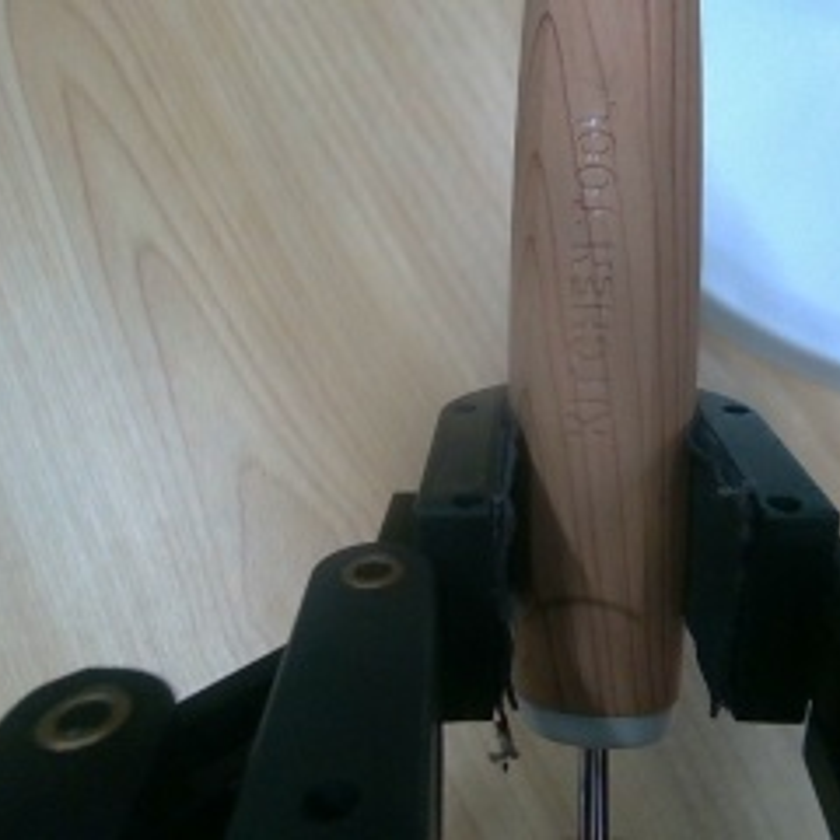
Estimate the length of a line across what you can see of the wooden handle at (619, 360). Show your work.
Actual size ≈ 2.3 cm
Opposite edges: (512, 360), (694, 360)
Apparent size = 694 − 512 = 182 px
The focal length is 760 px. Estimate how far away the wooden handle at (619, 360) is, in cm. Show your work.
Depth = focal length × actual size ÷ apparent size = 760 × 2.3 ÷ 182 = 9.6 cm
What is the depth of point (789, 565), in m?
0.075
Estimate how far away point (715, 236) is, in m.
0.180
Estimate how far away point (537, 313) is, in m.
0.093
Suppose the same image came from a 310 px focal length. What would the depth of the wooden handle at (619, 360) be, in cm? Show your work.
Depth = focal length × actual size ÷ apparent size = 310 × 2.3 ÷ 182 = 3.9 cm
